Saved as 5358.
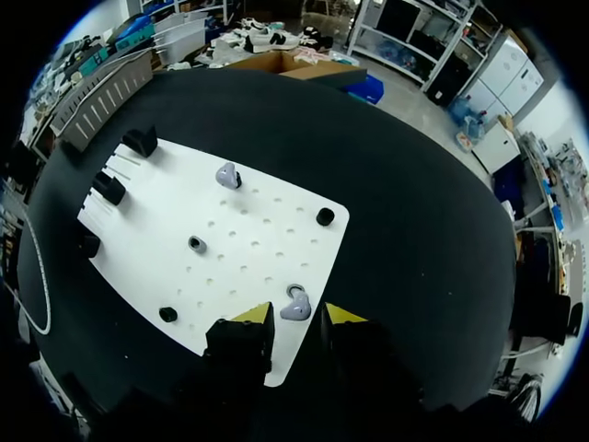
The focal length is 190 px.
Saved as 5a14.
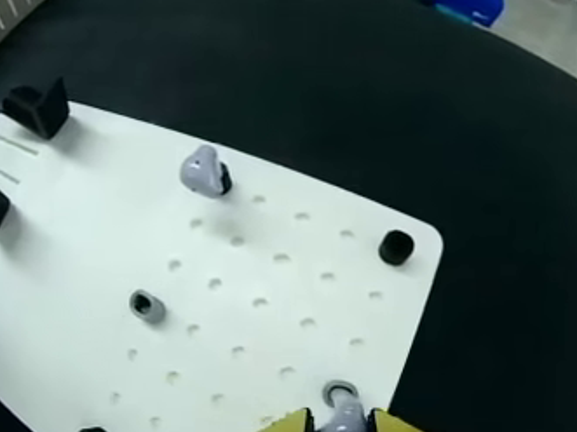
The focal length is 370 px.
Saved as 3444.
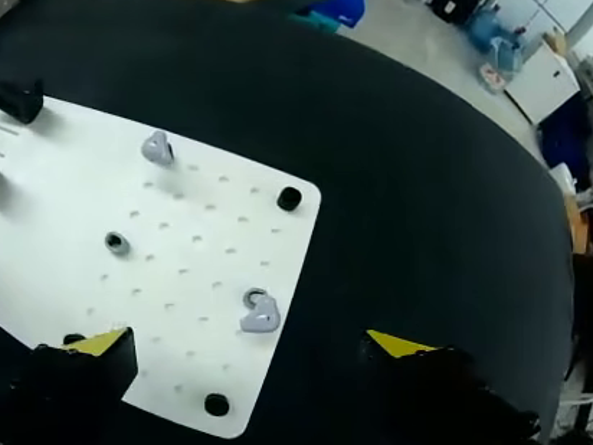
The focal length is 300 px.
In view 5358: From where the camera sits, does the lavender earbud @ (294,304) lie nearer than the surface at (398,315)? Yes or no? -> yes
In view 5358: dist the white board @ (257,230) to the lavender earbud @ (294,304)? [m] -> 0.067 m
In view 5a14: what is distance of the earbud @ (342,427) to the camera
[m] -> 0.081 m
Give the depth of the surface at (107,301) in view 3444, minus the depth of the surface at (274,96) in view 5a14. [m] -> -0.059 m
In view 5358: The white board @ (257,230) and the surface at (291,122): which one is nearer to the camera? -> the white board @ (257,230)
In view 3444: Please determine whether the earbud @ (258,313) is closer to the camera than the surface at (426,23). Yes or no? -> yes
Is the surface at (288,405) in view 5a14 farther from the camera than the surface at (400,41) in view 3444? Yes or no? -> no
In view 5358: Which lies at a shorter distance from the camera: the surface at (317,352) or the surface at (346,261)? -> the surface at (317,352)
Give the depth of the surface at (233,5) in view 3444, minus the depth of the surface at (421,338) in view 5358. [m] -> 0.112 m
